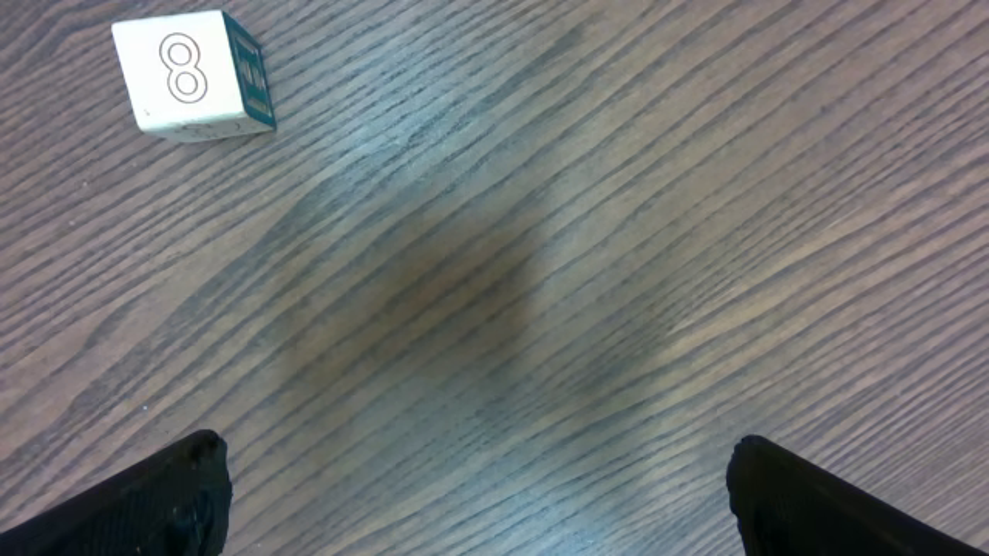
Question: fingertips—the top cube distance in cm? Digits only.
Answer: 13.7

